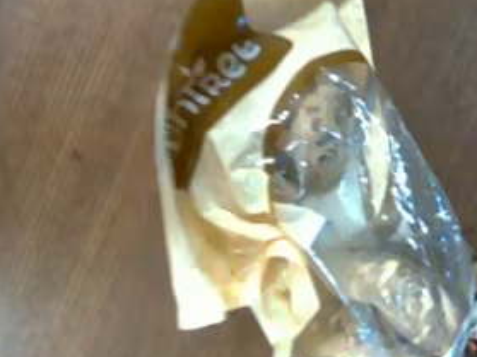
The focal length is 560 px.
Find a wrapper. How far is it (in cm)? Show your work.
Pixel: (317, 236)
Opposite edges: (173, 286), (432, 174)
Apparent size = √((432 - 173)² + (286 - 174)²) = 282 px
Physical size ≈ 8.8 cm
Distance from the camera = focal length × physical size / apparent size = 560 × 8.8 / 282 = 17.5 cm
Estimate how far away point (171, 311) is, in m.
0.23
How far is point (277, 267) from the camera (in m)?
0.17
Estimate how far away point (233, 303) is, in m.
0.20
